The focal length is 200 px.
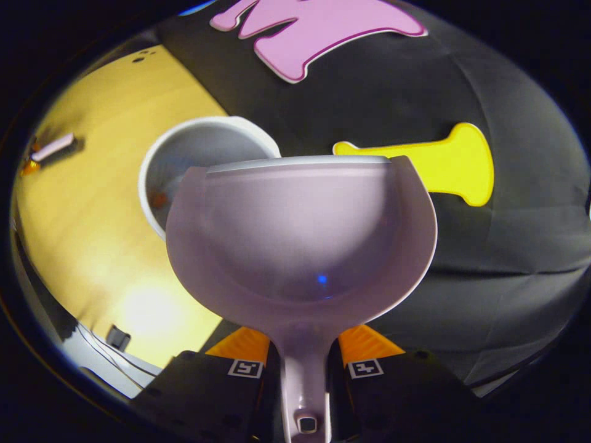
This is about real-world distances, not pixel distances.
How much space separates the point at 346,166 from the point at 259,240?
0.353 ft

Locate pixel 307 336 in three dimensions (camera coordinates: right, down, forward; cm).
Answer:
(0.7, 8.1, 10.3)

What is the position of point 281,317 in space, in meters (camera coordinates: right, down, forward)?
(-0.011, 0.077, 0.124)

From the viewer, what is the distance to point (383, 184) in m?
0.165

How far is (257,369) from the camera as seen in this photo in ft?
0.203

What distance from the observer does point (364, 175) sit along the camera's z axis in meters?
0.165

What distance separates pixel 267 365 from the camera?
0.072 metres

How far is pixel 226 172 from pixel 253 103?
0.380m

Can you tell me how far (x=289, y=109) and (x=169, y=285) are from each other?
0.523 meters

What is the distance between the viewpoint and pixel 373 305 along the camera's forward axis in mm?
118

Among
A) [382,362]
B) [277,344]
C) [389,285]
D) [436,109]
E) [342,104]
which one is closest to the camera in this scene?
[382,362]

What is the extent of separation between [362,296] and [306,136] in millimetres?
414

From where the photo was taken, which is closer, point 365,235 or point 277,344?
point 277,344

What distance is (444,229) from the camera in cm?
36.9

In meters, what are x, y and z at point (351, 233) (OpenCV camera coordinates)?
(0.048, 0.012, 0.164)

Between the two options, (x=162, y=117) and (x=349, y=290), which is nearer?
(x=349, y=290)

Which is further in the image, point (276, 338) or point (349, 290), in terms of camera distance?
point (349, 290)

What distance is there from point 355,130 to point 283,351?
1.368ft

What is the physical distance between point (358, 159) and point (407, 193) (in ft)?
0.187

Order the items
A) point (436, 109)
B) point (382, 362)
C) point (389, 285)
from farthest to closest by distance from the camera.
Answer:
point (436, 109) > point (389, 285) > point (382, 362)

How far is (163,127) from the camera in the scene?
37.2 centimetres

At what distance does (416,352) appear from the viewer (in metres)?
0.060

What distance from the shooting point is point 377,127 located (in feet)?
1.050
